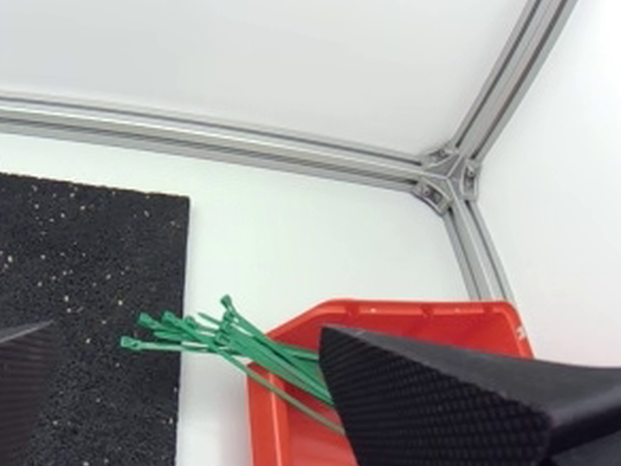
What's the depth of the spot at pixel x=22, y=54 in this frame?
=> 47.2 centimetres
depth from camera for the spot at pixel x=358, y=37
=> 53.8 centimetres
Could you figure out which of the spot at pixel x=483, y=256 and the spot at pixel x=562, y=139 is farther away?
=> the spot at pixel x=483, y=256
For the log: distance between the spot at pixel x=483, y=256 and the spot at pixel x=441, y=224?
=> 9.0 centimetres
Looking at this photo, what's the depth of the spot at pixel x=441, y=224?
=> 66.9 centimetres
